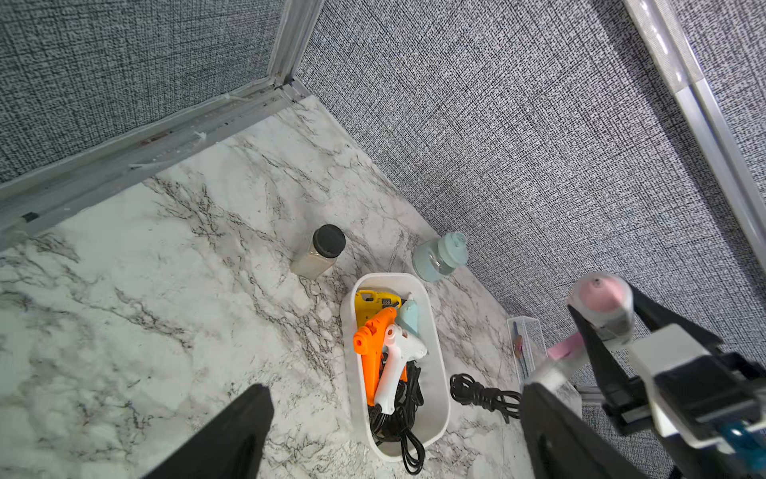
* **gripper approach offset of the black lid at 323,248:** 9.9 inches
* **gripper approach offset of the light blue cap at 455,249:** 15.8 inches
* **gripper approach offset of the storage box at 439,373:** 10.0 inches
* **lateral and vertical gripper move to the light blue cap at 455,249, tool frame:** 4.9 inches right; 6.2 inches down
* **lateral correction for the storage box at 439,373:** right
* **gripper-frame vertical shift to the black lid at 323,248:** 3.0 inches down
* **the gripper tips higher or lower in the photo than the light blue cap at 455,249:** lower
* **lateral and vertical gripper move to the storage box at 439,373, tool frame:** 3.3 inches right; 12.0 inches down
